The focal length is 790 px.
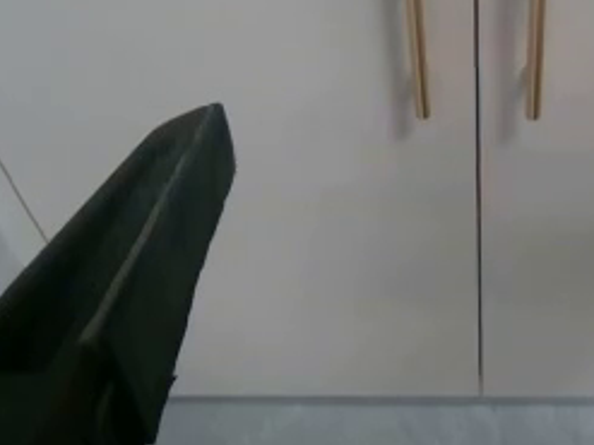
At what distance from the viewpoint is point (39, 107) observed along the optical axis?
0.68 metres

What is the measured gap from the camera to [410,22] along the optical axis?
1.638ft

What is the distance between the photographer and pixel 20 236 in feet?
2.68

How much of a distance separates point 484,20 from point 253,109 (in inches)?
7.92

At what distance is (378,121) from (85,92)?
229 millimetres

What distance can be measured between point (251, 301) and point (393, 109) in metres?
0.31

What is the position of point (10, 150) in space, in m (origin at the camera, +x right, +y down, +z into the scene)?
(-0.234, -0.063, 0.721)

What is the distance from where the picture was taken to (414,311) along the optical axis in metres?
0.81

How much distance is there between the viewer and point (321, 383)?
947 mm

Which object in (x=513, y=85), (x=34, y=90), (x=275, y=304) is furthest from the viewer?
(x=275, y=304)

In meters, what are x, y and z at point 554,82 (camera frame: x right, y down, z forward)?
(0.191, -0.105, 0.562)

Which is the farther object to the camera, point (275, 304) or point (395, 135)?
point (275, 304)

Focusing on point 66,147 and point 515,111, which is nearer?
point 515,111

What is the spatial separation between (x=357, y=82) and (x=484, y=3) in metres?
0.12

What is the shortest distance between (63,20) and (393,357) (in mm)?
494

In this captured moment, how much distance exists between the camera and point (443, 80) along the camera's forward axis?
1.899 ft

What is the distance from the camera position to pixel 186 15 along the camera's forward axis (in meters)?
0.58

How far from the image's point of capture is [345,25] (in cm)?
55.7

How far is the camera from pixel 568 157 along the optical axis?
0.62 metres

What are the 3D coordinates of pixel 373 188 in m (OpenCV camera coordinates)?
(0.067, -0.030, 0.684)

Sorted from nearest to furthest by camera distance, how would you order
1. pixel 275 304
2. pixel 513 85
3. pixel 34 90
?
pixel 513 85 < pixel 34 90 < pixel 275 304

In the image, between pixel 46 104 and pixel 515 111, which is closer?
pixel 515 111

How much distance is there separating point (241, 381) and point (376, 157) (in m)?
0.41
